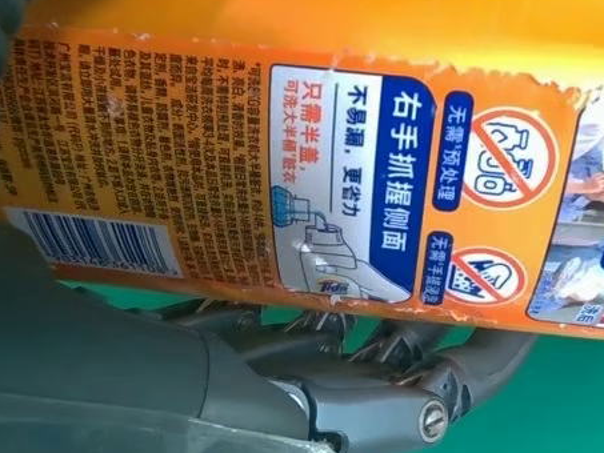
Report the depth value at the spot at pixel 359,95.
93 millimeters
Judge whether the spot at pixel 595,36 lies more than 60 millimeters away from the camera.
Yep
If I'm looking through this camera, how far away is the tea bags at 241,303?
I'd need a view that shows the tea bags, and this one doesn't.
